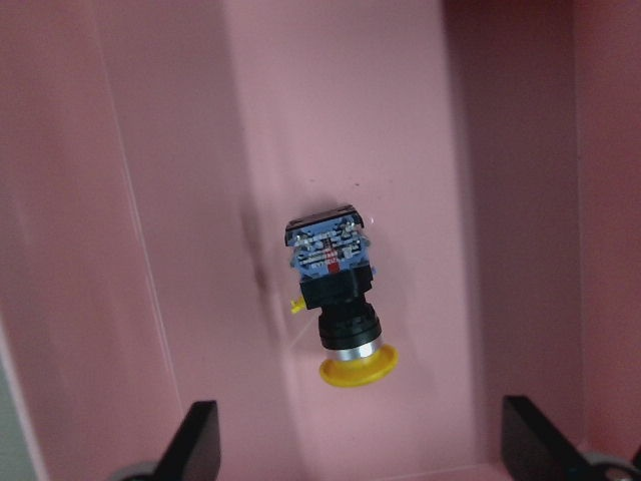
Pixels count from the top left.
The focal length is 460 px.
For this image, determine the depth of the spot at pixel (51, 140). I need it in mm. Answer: That's 166 millimeters.
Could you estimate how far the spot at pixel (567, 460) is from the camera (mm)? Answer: 110 millimeters.
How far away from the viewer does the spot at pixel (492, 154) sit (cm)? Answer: Estimated at 22.3 centimeters.
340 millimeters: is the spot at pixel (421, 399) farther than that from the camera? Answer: no
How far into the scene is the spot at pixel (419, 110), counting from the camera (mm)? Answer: Roughly 218 millimeters.
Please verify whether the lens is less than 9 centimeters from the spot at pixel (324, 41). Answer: no
